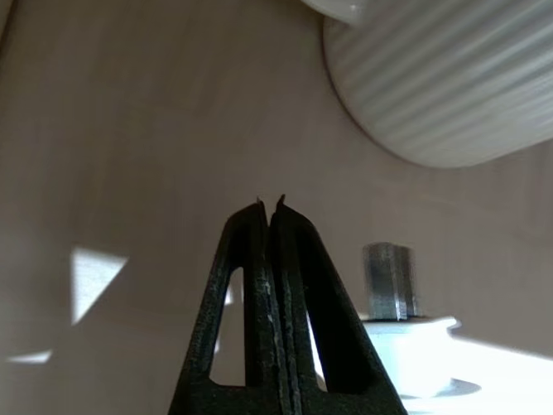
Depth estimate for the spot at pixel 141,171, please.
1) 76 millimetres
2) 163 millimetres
2)
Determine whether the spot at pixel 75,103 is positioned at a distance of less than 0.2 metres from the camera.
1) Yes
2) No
1)
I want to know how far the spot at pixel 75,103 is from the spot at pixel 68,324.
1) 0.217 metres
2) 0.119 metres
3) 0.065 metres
3)
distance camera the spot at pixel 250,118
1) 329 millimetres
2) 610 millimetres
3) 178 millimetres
3)
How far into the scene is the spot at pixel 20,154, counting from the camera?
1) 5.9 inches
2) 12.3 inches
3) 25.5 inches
1)
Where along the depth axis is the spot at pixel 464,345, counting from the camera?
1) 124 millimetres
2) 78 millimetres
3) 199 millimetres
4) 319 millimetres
3)
